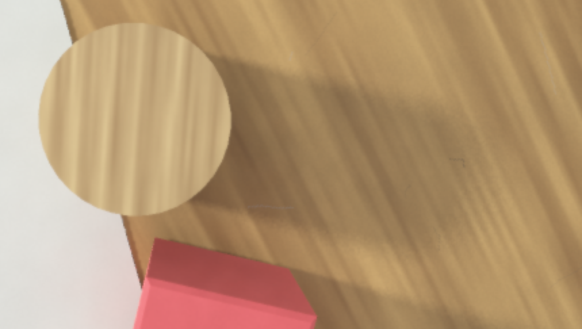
Tell me the distance from the viewpoint to the cylinder seen at (134,119). Give it in mm.

124 mm

Give the 3D distance separating the spot at pixel (111,248) and the spot at pixel (8,61). Give it in mm.

61 mm

Estimate the camera's range to the spot at pixel (61,42). Give it in mm.

156 mm

How far does the spot at pixel (409,26) lie from the point of view of this shot, in mm?

174 mm

